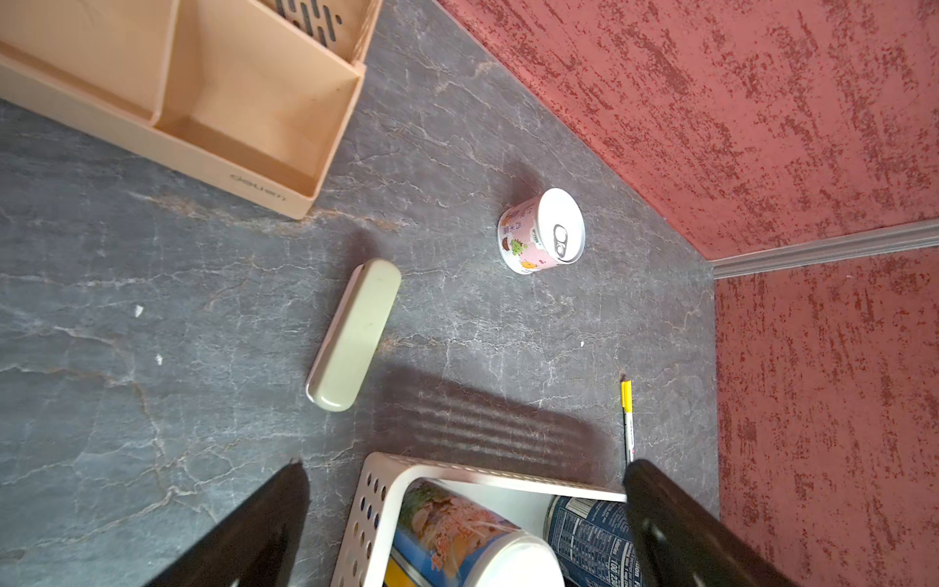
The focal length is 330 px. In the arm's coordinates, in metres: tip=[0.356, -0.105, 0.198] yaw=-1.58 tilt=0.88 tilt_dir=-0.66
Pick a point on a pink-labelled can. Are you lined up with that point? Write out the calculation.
Pink-labelled can: pixel (539, 233)
Where the gripper would land if lowered straight down: (328, 412)
Gap right in the picture ≈ 0.181 m
Gap up in the picture ≈ 0.146 m
Picture right, in the arm's axes = (cos(yaw), sin(yaw)) = (cos(-1.58), sin(-1.58)) = (-0.009, -1.000)
Picture up, in the arm's axes = (-sin(yaw), cos(yaw)) = (1.000, -0.009)
Move = gap right · picture right + gap up · picture up = 0.181 · (-0.009, -1.000) + 0.146 · (1.000, -0.009) = (0.144, -0.182) m
New position = tip + move = (0.356, -0.105) + (0.144, -0.182) = (0.500, -0.287) m
Length of the move = √(0.144² + (-0.182)²) = 0.232 m
Lined up (within 0.02 m)? 0.232 ≥ 0.02, so no
